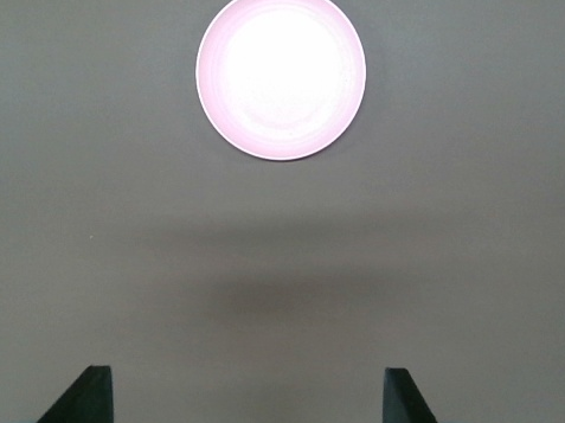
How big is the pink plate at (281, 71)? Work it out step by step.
Physical size ≈ 20.0 cm
Edge pixels: (220, 11), (342, 133)
Size in pixels = sqrt((342 - 220)^2 + (133 - 11)^2) = 173 px
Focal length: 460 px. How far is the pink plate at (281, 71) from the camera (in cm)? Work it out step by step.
Distance = focal length * physical size / size in pixels = 460 * 20.0 / 173 = 53.2 cm
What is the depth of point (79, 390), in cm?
13.1
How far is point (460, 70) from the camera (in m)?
0.55
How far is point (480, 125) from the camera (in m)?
0.56
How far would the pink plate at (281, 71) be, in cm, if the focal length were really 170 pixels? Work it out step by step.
Distance = focal length * physical size / size in pixels = 170 * 20.0 / 173 = 19.7 cm
